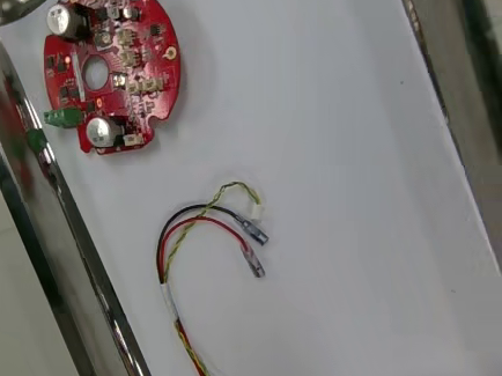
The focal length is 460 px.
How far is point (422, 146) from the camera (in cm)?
23.4
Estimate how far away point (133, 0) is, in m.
0.248
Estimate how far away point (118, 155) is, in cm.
27.1
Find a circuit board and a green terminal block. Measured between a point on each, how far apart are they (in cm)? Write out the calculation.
Circuit board: at (140, 52), depth ≈ 24.2 cm
Green terminal block: at (59, 117), depth ≈ 25.9 cm
Difference in the image plane ≈ 5.7 cm
Depth difference = 25.9 - 24.2 = 1.7 cm
Straight-line distance = √(difference in the image plane² + depth difference²) = √(5.7² + 1.7²) = 5.9 cm
